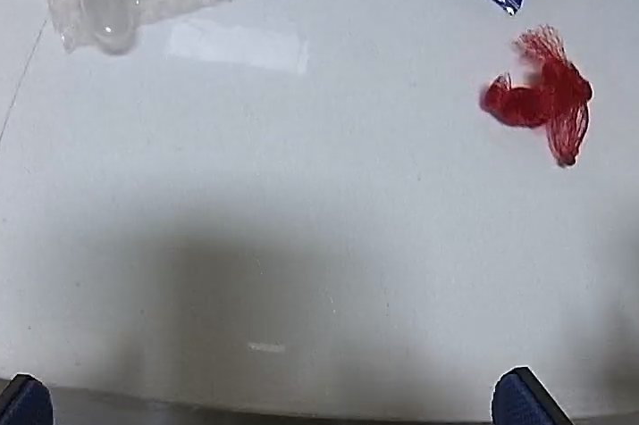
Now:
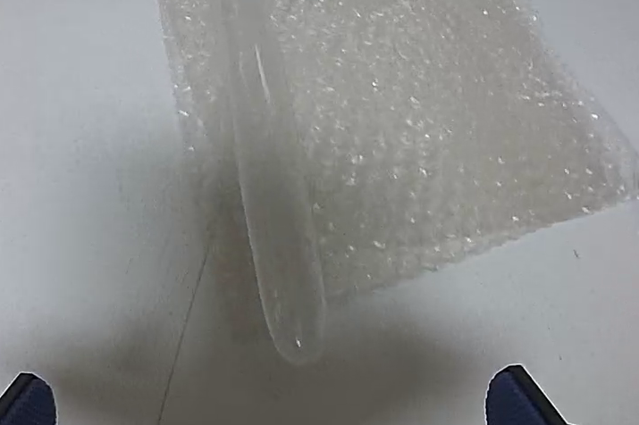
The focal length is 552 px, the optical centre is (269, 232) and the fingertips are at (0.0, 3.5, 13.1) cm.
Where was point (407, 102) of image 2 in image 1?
out of view
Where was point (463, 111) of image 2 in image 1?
out of view
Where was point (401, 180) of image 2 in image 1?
out of view
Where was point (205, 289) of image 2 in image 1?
[48, 29]
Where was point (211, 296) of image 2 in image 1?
[52, 32]
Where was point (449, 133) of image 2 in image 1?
out of view
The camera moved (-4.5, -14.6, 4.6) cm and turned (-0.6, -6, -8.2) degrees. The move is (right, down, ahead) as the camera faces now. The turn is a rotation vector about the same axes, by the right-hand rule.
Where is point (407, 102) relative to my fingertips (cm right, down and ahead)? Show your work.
Match in image 1: out of view, so can't triangulate
Depth by eye: about 26.6 cm
Right of the camera: about 7.0 cm
Down from the camera: about -6.6 cm
From the fingertips = (right, down, depth) - fingertips = (7.0, -6.6, 26.6) - (0.0, 3.5, 13.1) = (7.0, -10.1, 13.5) cm
Would the fingertips close on that exact spot? no
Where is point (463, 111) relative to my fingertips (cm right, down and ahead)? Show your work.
Match in image 1: out of view, so can't triangulate
Depth by eye: about 26.9 cm
Right of the camera: about 10.1 cm
Down from the camera: about -6.3 cm
From the fingertips = (right, down, depth) - fingertips = (10.1, -6.3, 26.9) - (0.0, 3.5, 13.1) = (10.1, -9.8, 13.8) cm
Would the fingertips close on that exact spot? no
